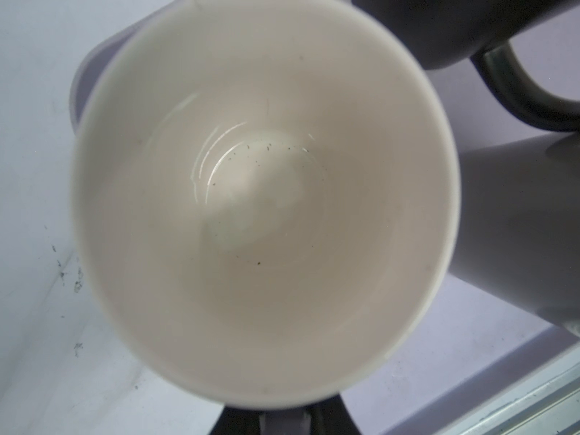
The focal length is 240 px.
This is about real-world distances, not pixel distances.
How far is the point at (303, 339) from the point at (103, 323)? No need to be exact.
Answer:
About 13 cm, straight-line.
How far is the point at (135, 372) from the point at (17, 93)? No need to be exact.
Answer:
About 16 cm, straight-line.
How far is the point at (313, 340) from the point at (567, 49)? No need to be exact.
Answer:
About 23 cm, straight-line.
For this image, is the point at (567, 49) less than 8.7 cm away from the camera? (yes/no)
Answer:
No.
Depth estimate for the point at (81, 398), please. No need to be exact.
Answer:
Depth: 14 cm.
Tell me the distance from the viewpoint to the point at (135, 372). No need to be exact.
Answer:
Close to 15 cm.
